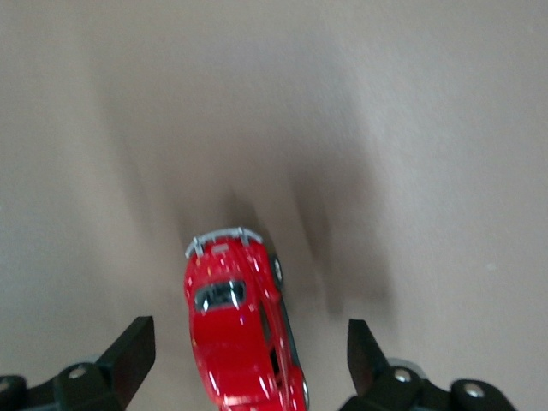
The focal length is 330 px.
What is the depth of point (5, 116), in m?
0.175
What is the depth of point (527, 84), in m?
0.145
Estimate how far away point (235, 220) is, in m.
0.170
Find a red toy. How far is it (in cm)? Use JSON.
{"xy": [244, 350], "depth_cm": 14.0}
